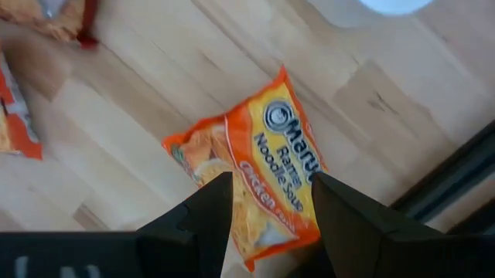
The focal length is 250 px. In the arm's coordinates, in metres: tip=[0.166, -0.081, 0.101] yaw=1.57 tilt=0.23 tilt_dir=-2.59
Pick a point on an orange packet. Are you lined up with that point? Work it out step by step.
Orange packet: at (253, 142)
Going straight down, the gripper lands at: (276, 151)
Gap right in the image ≈ -0.017 m
Gap up in the image ≈ 0.005 m
Image right, in the arm's axes = (cos(yaw), sin(yaw)) = (cos(1.57), sin(1.57)) = (0.001, 1.000)
Image up, in the arm's axes = (-sin(yaw), cos(yaw)) = (-1.000, 0.001)
Move = gap right · image right + gap up · image up = -0.017 · (0.001, 1.000) + 0.005 · (-1.000, 0.001) = (-0.005, -0.017) m
Target = tip + move = (0.166, -0.081) + (-0.005, -0.017) = (0.161, -0.098) m
Distance to move = √((-0.005)² + (-0.017)²) = 0.018 m
Lined up (within 0.02 m)? 0.018 < 0.02, so yes
